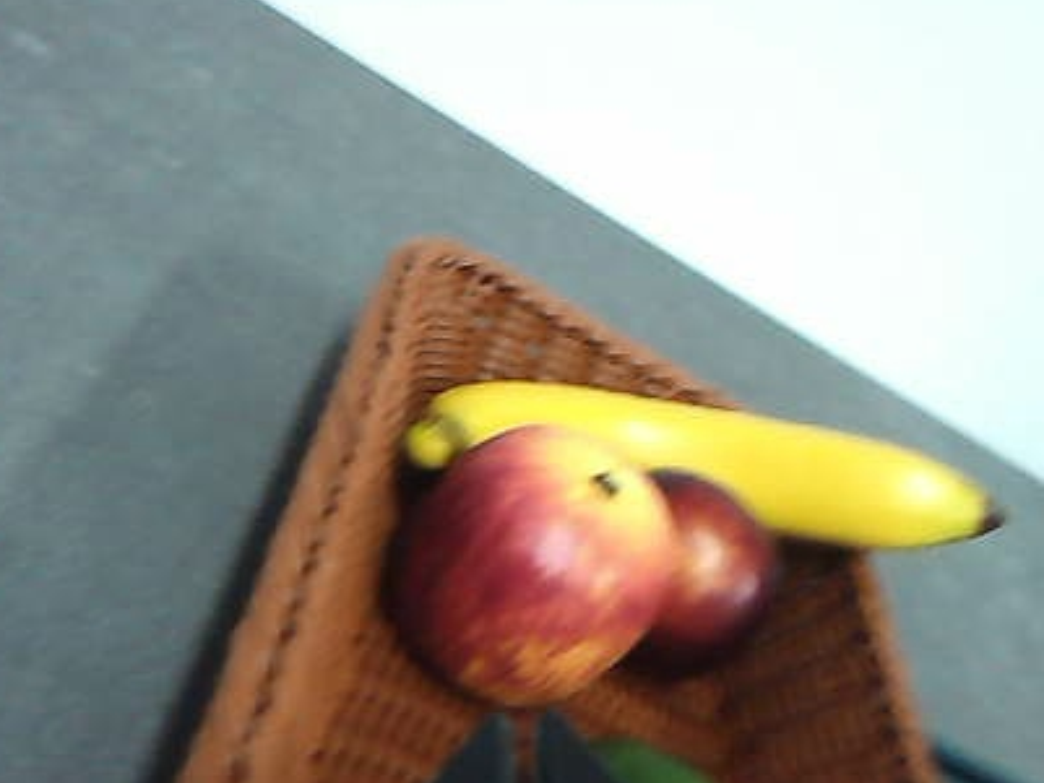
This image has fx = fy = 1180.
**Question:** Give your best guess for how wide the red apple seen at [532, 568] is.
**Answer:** 6.8 centimeters

